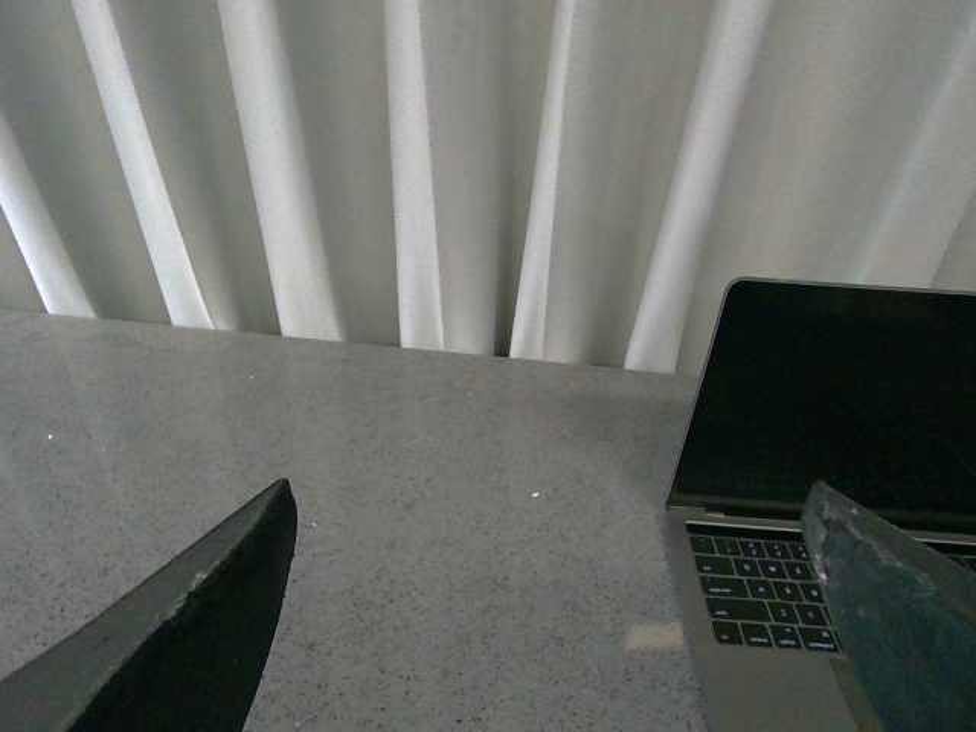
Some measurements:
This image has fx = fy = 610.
Estimate how far the laptop sits to the left or right of the gripper tips.
(A) left: 0.23 m
(B) right: 0.23 m
B

